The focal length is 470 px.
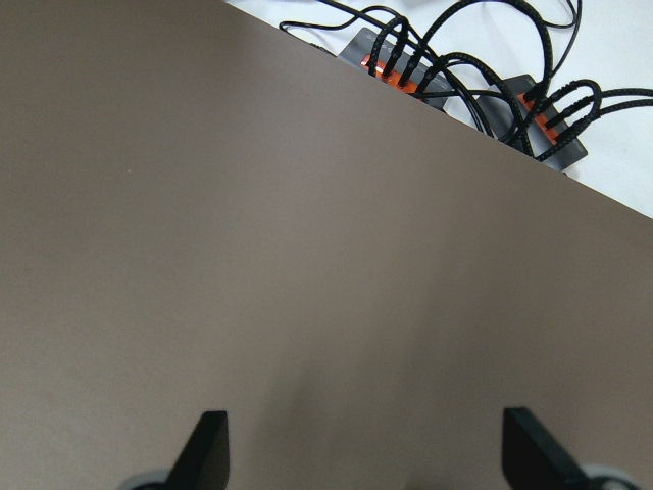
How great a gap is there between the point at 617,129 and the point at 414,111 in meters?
0.280

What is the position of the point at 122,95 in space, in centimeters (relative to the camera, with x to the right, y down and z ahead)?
(-12.3, -9.2, 28.6)

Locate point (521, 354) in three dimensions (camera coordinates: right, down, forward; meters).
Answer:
(0.119, 0.065, 0.290)

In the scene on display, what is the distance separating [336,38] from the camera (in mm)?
411

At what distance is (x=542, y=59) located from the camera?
47.2 cm

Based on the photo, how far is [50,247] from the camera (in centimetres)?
24.7

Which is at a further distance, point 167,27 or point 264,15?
point 264,15

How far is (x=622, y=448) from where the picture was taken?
27.9 cm

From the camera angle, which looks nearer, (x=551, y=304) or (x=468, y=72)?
(x=551, y=304)

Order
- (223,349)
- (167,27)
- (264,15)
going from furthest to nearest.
(264,15)
(167,27)
(223,349)

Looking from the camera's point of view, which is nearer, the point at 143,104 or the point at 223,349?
the point at 223,349

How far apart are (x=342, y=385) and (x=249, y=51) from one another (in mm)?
219

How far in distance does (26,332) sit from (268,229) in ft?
0.437

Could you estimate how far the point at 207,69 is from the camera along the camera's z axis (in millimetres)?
303

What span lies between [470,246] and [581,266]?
0.273ft

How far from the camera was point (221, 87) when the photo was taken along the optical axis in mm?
303

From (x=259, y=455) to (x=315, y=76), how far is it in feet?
0.775

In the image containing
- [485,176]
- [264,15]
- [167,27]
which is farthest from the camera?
[264,15]

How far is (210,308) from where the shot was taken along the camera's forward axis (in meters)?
0.255

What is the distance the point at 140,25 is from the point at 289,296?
0.197m

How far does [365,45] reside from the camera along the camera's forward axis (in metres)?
0.399

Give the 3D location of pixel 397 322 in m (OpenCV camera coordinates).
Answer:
(0.041, 0.044, 0.278)

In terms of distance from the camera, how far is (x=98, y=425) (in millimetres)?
221
